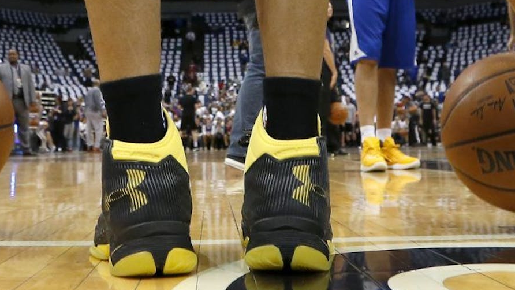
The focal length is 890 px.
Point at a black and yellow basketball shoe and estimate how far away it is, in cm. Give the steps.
Location: (146, 207)
Edge pixels: (144, 274), (165, 116)
Size in pixels = √((165 - 144)² + (274 - 116)²) = 159 px
Physical size ≈ 18.7 cm
Distance = focal length · physical size / size in pixels = 890 · 18.7 / 159 = 104.7 cm
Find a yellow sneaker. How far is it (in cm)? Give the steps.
Location: (286, 205)
Edge pixels: (262, 111), (291, 270)
Size in pixels = √((291 - 262)² + (270 - 111)²) = 162 px
Physical size ≈ 19.0 cm
Distance = focal length · physical size / size in pixels = 890 · 19.0 / 162 = 104.4 cm
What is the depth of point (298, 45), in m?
1.071
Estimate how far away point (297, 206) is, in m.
1.034
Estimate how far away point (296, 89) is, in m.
1.067
